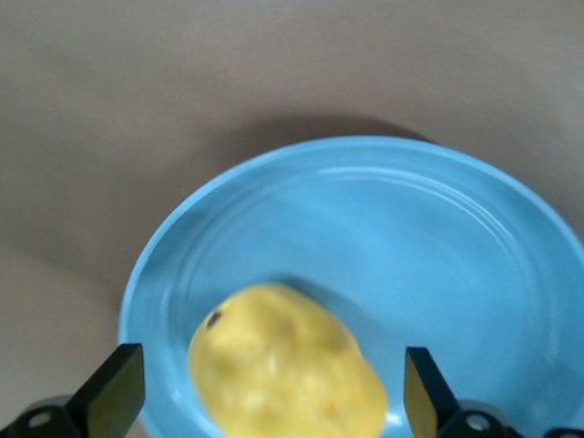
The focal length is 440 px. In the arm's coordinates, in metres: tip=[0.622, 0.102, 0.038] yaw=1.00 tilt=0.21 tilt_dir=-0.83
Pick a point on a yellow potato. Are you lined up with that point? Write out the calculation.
Yellow potato: pixel (285, 381)
Spot straight below the gripper: (278, 354)
Offset right in the image ≈ 0.003 m
Offset up in the image ≈ -0.001 m
Image right, in the arm's axes = (cos(yaw), sin(yaw)) = (cos(1.00), sin(1.00)) = (0.540, 0.841)
Image up, in the arm's axes = (-sin(yaw), cos(yaw)) = (-0.841, 0.540)
Move = offset right × image right + offset up × image up = 0.003 × (0.540, 0.841) + (-0.001) × (-0.841, 0.540) = (0.002, 0.002) m
Target = tip + move = (0.622, 0.102) + (0.002, 0.002) = (0.624, 0.104) m
Length of the move = √(0.002² + 0.002²) = 0.003 m
Lined up (within 0.02 m)? 0.003 < 0.02, so yes
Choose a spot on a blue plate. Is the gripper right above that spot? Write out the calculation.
Blue plate: pixel (417, 242)
Spot straight below the gripper: (278, 354)
Offset right in the image ≈ 0.056 m
Offset up in the image ≈ 0.030 m
Image right, in the arm's axes = (cos(yaw), sin(yaw)) = (cos(1.00), sin(1.00)) = (0.540, 0.841)
Image up, in the arm's axes = (-sin(yaw), cos(yaw)) = (-0.841, 0.540)
Move = offset right × image right + offset up × image up = 0.056 × (0.540, 0.841) + 0.030 × (-0.841, 0.540) = (0.005, 0.063) m
Target = tip + move = (0.622, 0.102) + (0.005, 0.063) = (0.627, 0.165) m
Length of the move = √(0.005² + 0.063²) = 0.063 m
Lined up (within 0.02 m)? 0.063 ≥ 0.02, so no
